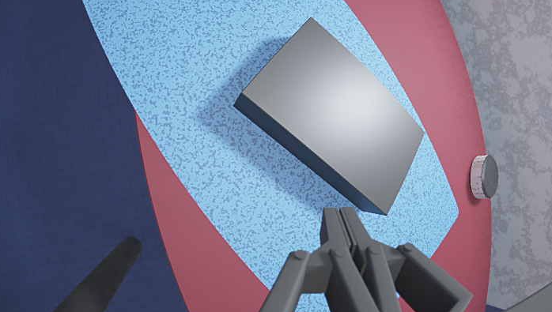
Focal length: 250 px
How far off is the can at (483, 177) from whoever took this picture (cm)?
35.0 cm.
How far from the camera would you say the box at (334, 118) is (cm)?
23.7 cm.
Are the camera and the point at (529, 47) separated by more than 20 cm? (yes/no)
Yes.
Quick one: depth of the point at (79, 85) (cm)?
83.7 cm.
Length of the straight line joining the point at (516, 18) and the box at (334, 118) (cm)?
56.1 cm.
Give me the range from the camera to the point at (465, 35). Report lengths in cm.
47.1 cm.
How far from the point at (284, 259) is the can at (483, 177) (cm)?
38.3 cm.
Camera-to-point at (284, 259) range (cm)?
26.2 cm.
